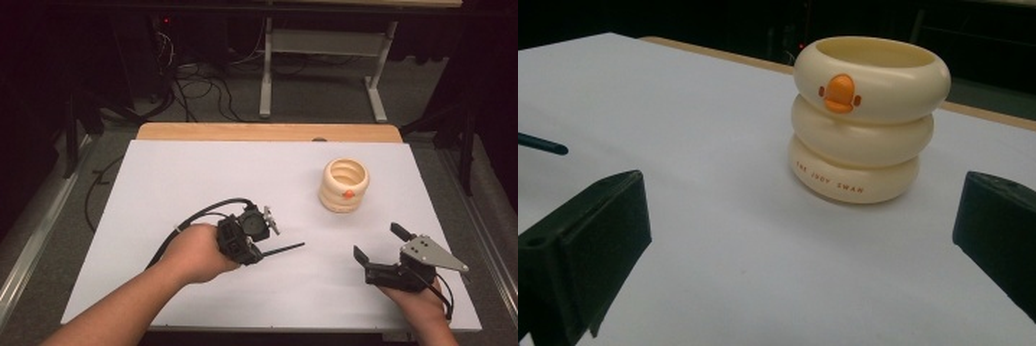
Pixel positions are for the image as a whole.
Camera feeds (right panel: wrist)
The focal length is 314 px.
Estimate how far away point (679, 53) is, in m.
0.53
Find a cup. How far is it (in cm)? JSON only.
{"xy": [868, 120], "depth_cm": 18.7}
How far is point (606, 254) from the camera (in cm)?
6.8
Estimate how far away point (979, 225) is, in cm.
8.3
